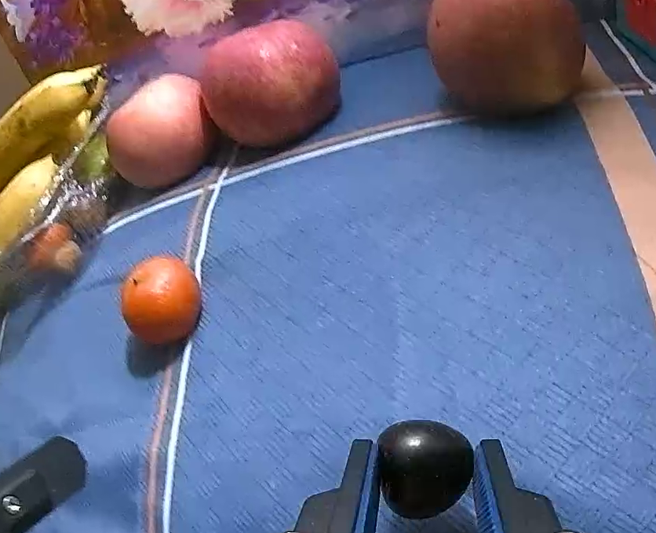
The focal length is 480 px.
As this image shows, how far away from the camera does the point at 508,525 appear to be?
0.242 feet

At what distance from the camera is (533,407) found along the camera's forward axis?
0.448 feet

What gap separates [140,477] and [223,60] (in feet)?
0.687

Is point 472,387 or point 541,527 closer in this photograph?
point 541,527

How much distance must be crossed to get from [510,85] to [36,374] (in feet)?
1.007

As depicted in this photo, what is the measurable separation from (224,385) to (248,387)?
1.2 centimetres

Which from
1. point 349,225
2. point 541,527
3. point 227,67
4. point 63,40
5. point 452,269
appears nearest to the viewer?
point 541,527

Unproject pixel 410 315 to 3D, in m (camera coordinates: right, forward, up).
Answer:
(0.030, 0.174, -0.018)

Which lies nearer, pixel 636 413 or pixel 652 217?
pixel 636 413

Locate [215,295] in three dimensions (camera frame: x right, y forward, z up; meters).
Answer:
(-0.053, 0.223, -0.013)

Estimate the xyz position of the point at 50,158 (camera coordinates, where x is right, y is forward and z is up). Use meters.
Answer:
(-0.182, 0.269, 0.074)

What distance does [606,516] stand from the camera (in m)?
0.108

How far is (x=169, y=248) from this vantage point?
25.6 cm

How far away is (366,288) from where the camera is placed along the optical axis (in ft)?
0.618

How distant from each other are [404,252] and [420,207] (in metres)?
0.023

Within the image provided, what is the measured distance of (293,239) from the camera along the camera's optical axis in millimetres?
219

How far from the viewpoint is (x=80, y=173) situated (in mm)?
277

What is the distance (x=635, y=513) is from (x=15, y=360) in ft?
1.163

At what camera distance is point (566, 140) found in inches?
7.53

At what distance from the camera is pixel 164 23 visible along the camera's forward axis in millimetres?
285

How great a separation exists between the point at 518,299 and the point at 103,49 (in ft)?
1.052

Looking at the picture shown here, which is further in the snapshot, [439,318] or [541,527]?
[439,318]

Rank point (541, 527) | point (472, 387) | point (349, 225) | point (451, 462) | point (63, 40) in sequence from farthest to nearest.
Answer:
1. point (63, 40)
2. point (349, 225)
3. point (472, 387)
4. point (451, 462)
5. point (541, 527)
